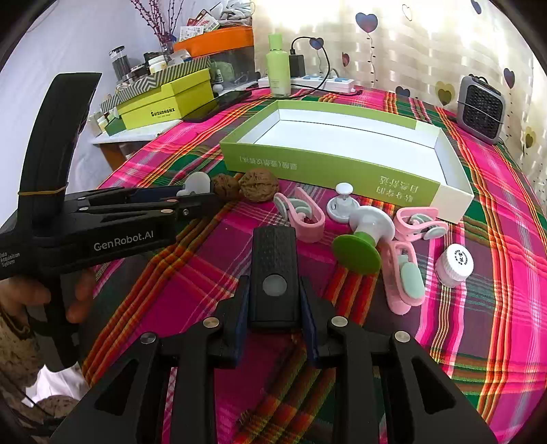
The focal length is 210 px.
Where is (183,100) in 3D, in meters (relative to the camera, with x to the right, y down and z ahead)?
(-0.209, -0.286, 0.401)

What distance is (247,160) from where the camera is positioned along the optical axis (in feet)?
0.648

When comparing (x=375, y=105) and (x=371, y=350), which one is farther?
(x=375, y=105)

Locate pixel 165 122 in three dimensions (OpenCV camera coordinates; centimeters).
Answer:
(-26.5, -24.9, 43.1)

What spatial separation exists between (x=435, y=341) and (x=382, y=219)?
89mm

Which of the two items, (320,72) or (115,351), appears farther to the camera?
(320,72)

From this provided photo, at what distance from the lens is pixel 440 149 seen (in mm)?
193

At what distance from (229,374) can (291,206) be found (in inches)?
4.67

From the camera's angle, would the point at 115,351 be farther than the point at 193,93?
No

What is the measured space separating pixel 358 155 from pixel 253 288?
188 mm

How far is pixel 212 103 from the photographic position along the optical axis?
40.3cm

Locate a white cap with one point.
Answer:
(455,265)

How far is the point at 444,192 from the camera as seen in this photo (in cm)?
12.6

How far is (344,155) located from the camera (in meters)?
0.218

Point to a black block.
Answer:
(274,270)

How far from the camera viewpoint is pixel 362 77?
0.464m

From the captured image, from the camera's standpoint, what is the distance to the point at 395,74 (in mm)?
403

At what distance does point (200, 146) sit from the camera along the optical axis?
280 mm

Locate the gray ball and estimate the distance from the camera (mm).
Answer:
(198, 181), 173 mm

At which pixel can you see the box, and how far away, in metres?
(328, 164), 0.163 metres

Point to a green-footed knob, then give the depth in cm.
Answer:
[359,246], 11.0 cm

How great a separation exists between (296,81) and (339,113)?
0.945 ft
